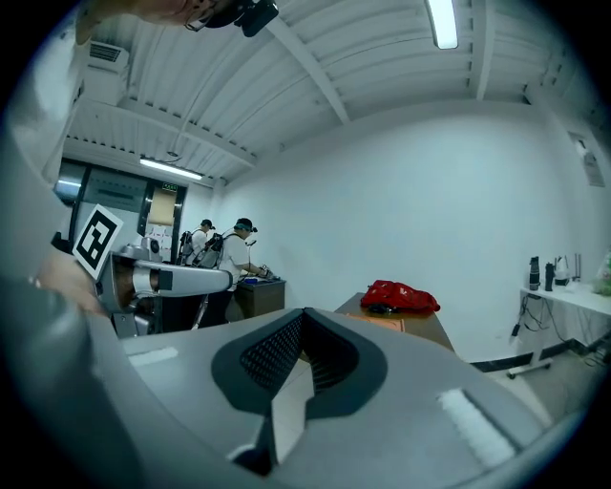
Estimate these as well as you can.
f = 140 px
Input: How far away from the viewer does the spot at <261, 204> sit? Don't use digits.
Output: two hundred eighteen centimetres
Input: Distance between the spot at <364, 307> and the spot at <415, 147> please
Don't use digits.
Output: one hundred fifty-one centimetres
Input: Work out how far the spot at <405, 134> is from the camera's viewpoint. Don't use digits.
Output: one hundred eleven centimetres
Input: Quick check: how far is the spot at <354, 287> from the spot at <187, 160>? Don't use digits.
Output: three hundred sixty-eight centimetres
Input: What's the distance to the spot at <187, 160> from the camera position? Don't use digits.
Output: two hundred twenty-three centimetres
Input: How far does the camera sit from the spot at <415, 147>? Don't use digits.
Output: one hundred five centimetres
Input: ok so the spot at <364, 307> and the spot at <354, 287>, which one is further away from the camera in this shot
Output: the spot at <354, 287>
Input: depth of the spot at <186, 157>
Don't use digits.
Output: two hundred eleven centimetres
